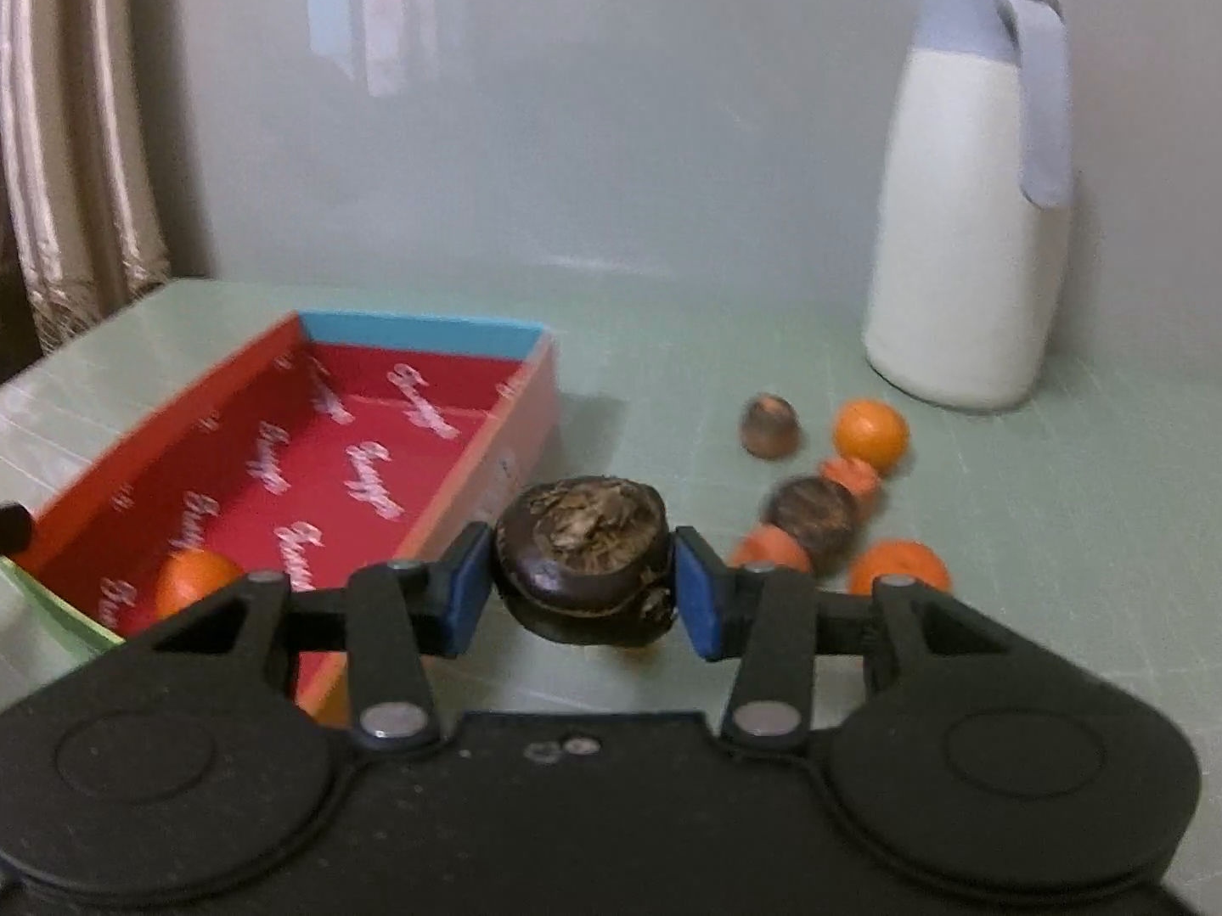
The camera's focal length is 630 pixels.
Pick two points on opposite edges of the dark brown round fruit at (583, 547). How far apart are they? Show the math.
Physical size: about 3.6 cm
Edge pixels: (583, 477), (583, 643)
Size in pixels = 643 - 477 = 166 px
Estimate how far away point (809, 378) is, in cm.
39.3
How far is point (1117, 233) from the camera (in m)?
0.358
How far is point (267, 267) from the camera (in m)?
0.658
